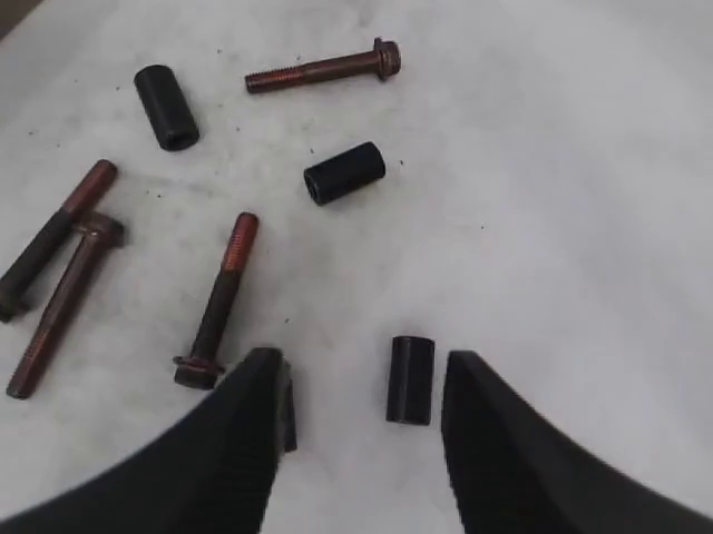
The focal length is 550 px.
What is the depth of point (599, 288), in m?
0.250
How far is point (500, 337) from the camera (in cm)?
23.8
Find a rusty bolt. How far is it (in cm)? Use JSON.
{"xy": [103, 233], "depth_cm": 21.5}
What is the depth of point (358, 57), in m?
0.258
